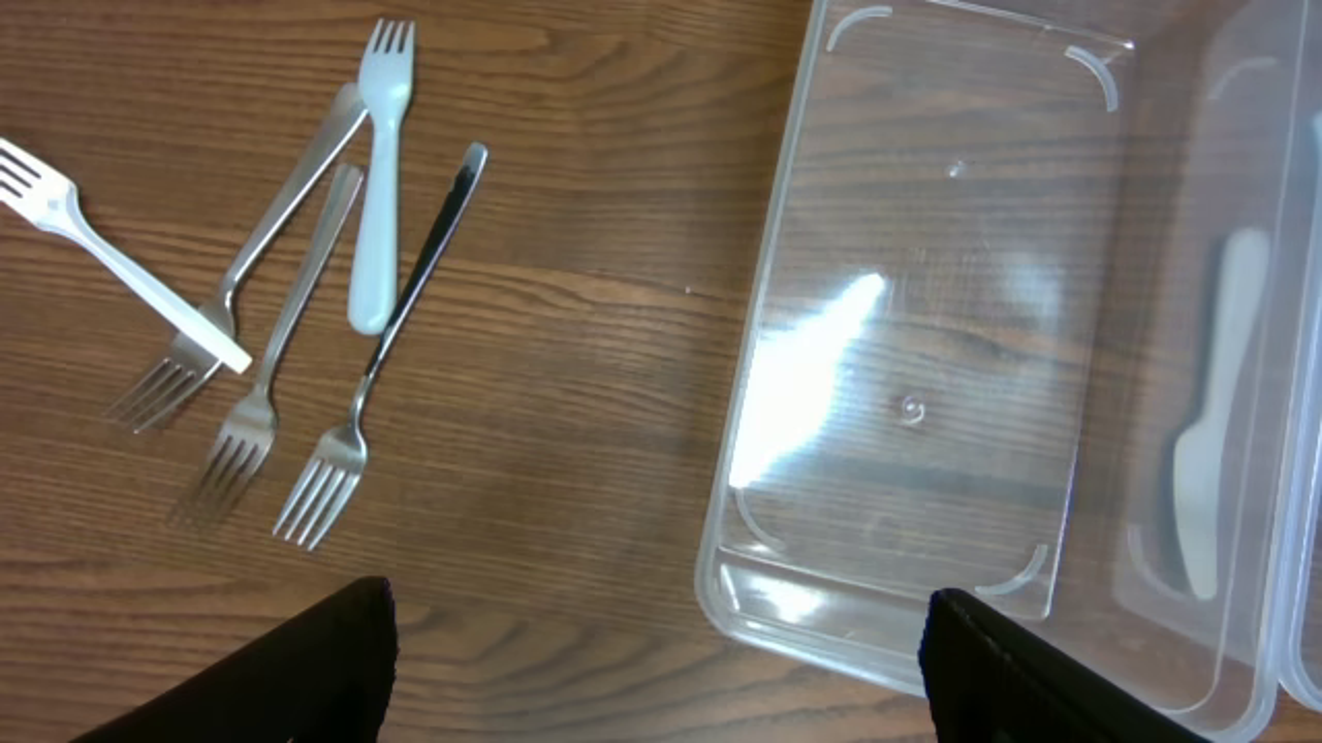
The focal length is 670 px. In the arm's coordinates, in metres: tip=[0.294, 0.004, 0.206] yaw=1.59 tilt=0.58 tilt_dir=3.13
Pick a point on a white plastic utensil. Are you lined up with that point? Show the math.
White plastic utensil: pixel (1201, 446)
Where the gripper would land: (652, 505)
Gap right in the picture: about 0.259 m
Gap up in the picture: about 0.028 m
Picture right, in the arm's axes = (cos(yaw), sin(yaw)) = (cos(1.59), sin(1.59)) = (-0.019, 1.000)
Picture up, in the arm's axes = (-sin(yaw), cos(yaw)) = (-1.000, -0.019)
Move = gap right * picture right + gap up * picture up = 0.259 * (-0.019, 1.000) + 0.028 * (-1.000, -0.019) = (-0.033, 0.258) m
Goal = tip + move = (0.294, 0.004) + (-0.033, 0.258) = (0.261, 0.262) m
Distance to move = sqrt((-0.033)^2 + 0.258^2) = 0.260 m
Lined up (within 0.02 m)? 0.260 >= 0.02, so no
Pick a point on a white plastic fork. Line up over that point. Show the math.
White plastic fork: pixel (38, 192)
Where the gripper would land: (652, 505)
Gap right in the picture: about -0.292 m
Gap up in the picture: about 0.143 m
Picture right, in the arm's axes = (cos(yaw), sin(yaw)) = (cos(1.59), sin(1.59)) = (-0.019, 1.000)
Picture up, in the arm's axes = (-sin(yaw), cos(yaw)) = (-1.000, -0.019)
Move = gap right * picture right + gap up * picture up = -0.292 * (-0.019, 1.000) + 0.143 * (-1.000, -0.019) = (-0.137, -0.295) m
Goal = tip + move = (0.294, 0.004) + (-0.137, -0.295) = (0.157, -0.291) m
Distance to move = sqrt((-0.137)^2 + (-0.295)^2) = 0.325 m
Already lined up (within 0.02 m)? 0.325 >= 0.02, so no
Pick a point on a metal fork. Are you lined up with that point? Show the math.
Metal fork: pixel (333, 473)
Where the gripper would land: (652, 505)
Gap right in the picture: about -0.147 m
Gap up in the picture: about 0.013 m
Picture right, in the arm's axes = (cos(yaw), sin(yaw)) = (cos(1.59), sin(1.59)) = (-0.019, 1.000)
Picture up, in the arm's axes = (-sin(yaw), cos(yaw)) = (-1.000, -0.019)
Move = gap right * picture right + gap up * picture up = -0.147 * (-0.019, 1.000) + 0.013 * (-1.000, -0.019) = (-0.010, -0.147) m
Goal = tip + move = (0.294, 0.004) + (-0.010, -0.147) = (0.284, -0.143) m
Distance to move = sqrt((-0.010)^2 + (-0.147)^2) = 0.147 m
Lined up (within 0.02 m)? 0.147 >= 0.02, so no
